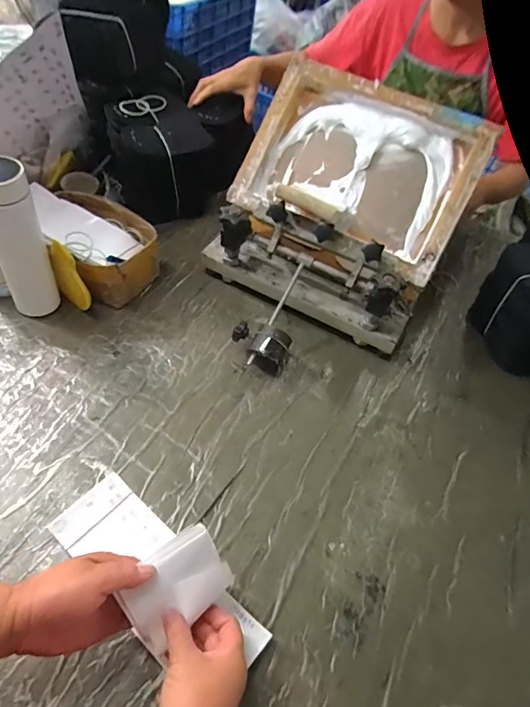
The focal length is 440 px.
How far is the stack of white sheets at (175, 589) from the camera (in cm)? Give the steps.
Opposite edges: (215, 546), (133, 628)
Actual size ≈ 11.1 cm
Size in the image = √((215 − 133)² + (628 − 546)²) = 116 px
Distance = focal length × actual size / size in the image = 440 × 11.1 / 116 = 42.1 cm
